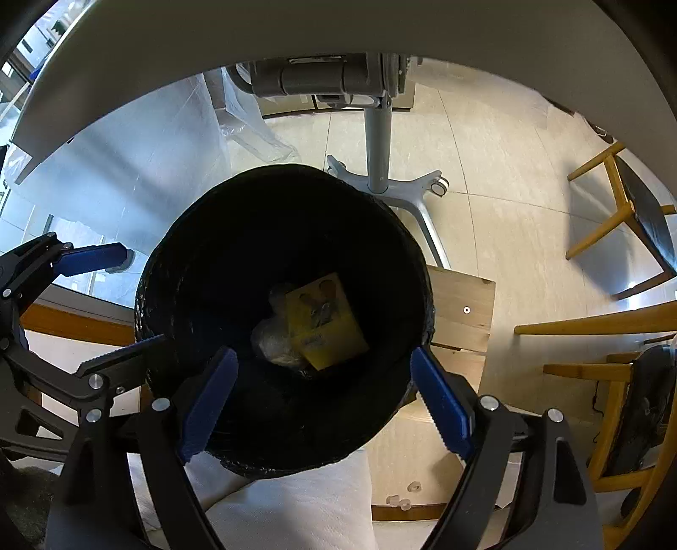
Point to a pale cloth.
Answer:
[296,508]

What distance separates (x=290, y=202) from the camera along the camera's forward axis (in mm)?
226

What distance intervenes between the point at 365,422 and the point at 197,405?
119mm

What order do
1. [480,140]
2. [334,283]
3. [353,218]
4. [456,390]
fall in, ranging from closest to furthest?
1. [456,390]
2. [353,218]
3. [334,283]
4. [480,140]

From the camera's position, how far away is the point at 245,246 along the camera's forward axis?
0.26 metres

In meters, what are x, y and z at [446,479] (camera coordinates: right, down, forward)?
(0.410, 0.665, 0.634)

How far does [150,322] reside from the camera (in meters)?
0.19

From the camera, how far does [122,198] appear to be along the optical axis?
33.1cm

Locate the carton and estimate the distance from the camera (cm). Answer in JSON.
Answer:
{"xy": [326, 326], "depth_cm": 28.0}

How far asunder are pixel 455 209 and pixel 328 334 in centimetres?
82.9

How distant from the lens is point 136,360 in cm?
9.1

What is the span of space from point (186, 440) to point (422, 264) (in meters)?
0.16

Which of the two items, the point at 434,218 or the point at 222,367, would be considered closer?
the point at 222,367

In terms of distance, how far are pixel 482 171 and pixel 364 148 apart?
52.7cm

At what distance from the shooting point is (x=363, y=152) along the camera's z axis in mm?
988

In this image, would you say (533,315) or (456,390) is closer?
(456,390)

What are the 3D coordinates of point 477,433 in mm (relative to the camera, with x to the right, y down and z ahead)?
(48, 47, 62)

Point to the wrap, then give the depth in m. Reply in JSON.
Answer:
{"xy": [273, 343], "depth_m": 0.326}

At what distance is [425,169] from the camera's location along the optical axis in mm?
924

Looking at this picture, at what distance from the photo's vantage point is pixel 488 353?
2.388ft
